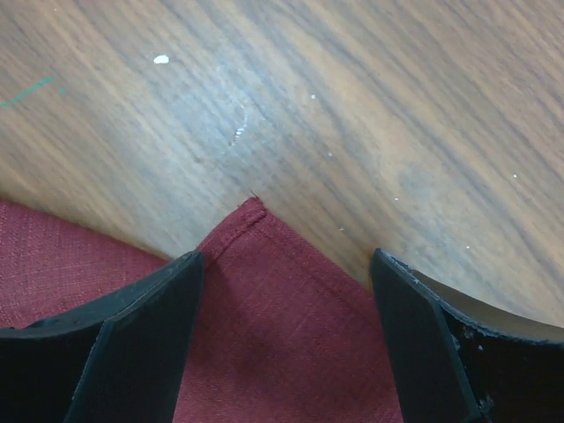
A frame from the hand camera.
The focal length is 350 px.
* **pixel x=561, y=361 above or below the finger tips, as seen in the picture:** below
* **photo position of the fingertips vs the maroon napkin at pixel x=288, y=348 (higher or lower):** higher
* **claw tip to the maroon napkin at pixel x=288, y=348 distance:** 4.0 cm
